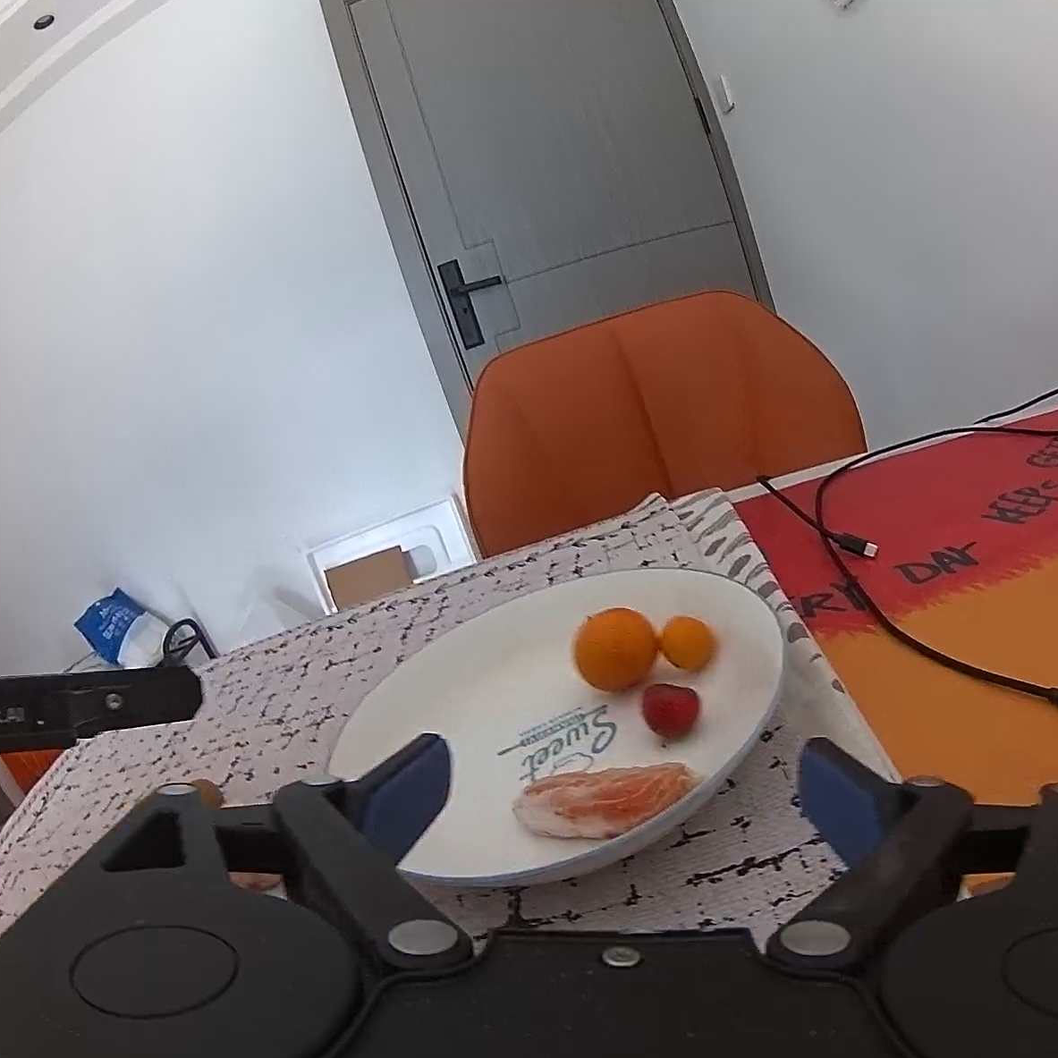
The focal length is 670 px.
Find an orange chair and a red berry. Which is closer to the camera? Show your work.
Orange chair: at (655, 414), depth ≈ 82.4 cm
Red berry: at (671, 709), depth ≈ 26.5 cm
Compare the depths: 26.5 < 82.4
Closer to the camera: red berry
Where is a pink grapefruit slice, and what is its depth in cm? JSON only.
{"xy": [607, 799], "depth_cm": 22.8}
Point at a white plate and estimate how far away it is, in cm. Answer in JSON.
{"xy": [440, 673], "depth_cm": 34.3}
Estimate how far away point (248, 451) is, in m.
1.651
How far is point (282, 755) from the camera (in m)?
0.362
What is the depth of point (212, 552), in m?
1.740
